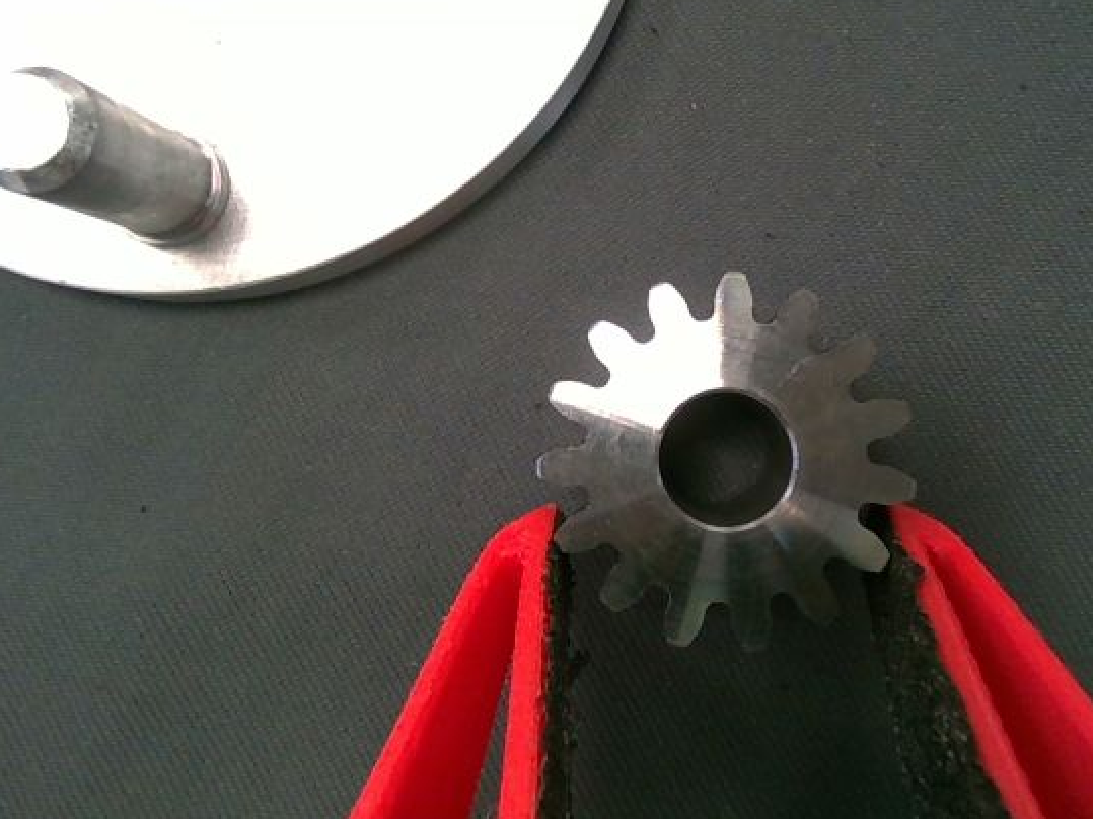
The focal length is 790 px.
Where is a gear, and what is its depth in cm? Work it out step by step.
Position in the image: (745, 552)
Edges: (606, 578), (841, 343)
Size in pixels = √((841 - 606)² + (578 - 343)²) = 332 px
Real size ≈ 3.6 cm
Distance = focal length · real size / size in pixels = 790 · 3.6 / 332 = 8.6 cm
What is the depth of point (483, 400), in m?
0.11
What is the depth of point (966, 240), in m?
0.11
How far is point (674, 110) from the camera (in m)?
0.11
